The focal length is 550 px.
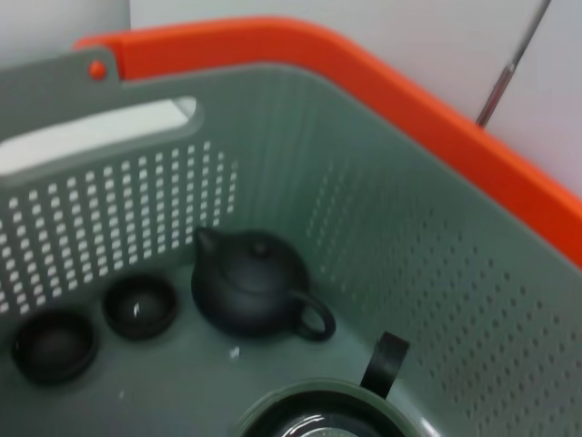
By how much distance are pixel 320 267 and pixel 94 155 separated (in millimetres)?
172

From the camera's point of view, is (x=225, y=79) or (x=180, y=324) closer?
(x=225, y=79)

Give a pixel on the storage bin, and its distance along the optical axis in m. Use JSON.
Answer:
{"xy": [409, 274], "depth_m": 0.326}

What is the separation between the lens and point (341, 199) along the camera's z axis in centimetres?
34.5

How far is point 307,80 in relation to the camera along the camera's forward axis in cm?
31.6

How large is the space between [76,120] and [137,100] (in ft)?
0.103

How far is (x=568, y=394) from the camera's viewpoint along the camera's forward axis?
0.274m

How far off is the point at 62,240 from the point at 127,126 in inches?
6.16

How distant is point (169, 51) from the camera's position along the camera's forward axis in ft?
0.907

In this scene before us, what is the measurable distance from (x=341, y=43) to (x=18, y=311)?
240 millimetres

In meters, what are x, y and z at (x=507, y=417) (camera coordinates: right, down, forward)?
(0.117, 0.109, 0.309)

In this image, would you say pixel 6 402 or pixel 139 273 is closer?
pixel 6 402

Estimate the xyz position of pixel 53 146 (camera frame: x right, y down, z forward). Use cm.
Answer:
(-18.1, -5.6, 41.4)

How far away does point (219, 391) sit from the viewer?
1.140 feet

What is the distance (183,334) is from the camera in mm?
368

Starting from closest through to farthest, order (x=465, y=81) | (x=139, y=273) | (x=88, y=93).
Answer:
(x=88, y=93)
(x=465, y=81)
(x=139, y=273)

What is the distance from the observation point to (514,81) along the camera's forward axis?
0.914 ft

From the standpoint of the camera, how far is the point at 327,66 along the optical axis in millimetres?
305
